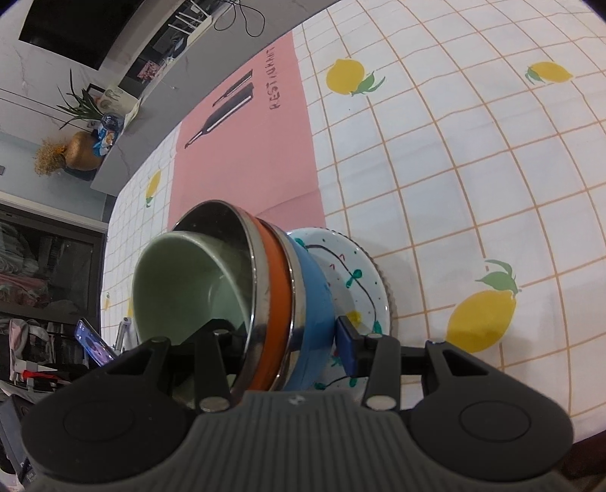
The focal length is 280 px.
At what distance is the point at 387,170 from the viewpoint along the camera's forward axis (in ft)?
0.714

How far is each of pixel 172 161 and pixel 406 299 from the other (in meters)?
0.487

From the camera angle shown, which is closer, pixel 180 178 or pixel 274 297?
pixel 274 297

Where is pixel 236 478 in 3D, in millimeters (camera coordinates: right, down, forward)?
(-10, 37, 35)

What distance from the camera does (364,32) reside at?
0.262m

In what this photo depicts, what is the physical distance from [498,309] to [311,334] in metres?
0.126

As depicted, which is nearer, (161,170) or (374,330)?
(374,330)

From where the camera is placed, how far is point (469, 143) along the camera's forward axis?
0.581 feet

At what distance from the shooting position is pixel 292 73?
32.3 centimetres

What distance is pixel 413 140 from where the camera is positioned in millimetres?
207

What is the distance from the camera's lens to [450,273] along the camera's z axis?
0.569 feet

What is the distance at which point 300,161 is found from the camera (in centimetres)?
27.9

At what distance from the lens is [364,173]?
0.231 meters

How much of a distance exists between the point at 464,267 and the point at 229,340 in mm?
155

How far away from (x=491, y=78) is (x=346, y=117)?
0.490 feet

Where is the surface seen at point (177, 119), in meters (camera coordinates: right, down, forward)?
(-0.761, -0.863, 1.540)

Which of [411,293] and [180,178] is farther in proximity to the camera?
[180,178]
